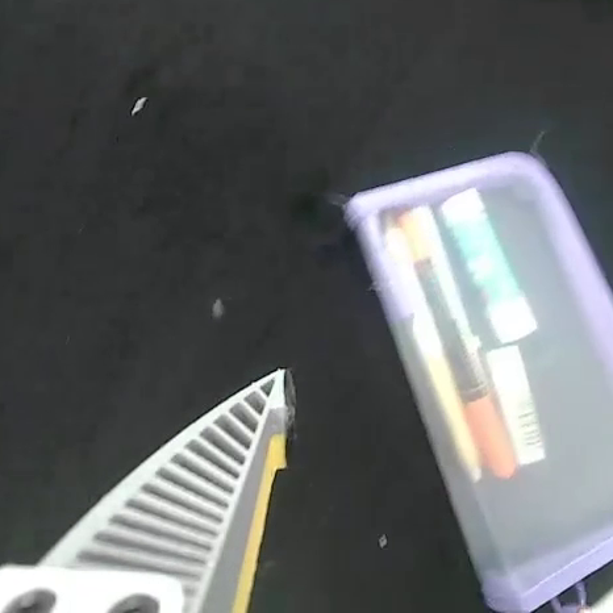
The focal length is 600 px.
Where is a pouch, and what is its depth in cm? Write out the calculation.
Pixel: (567, 416)
Opposite edges: (456, 167), (602, 566)
Size in pixels = sqrt((602 - 456)^2 + (566 - 167)^2) = 425 px
True size: about 22.8 cm
Distance = focal length * true size / size in pixels = 600 * 22.8 / 425 = 32.2 cm
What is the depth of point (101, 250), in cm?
29.2
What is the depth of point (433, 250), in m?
0.33
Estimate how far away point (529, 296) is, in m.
0.34
